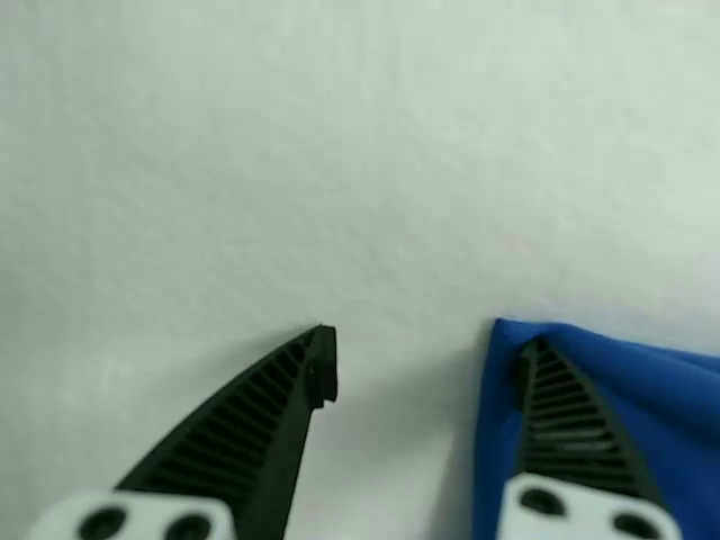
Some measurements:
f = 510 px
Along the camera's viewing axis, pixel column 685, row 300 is fourteen centimetres out.
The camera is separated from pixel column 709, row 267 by fourteen centimetres.
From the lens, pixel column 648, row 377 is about twelve centimetres away.
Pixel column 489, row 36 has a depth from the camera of twelve centimetres.
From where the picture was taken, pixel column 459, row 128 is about thirteen centimetres away.
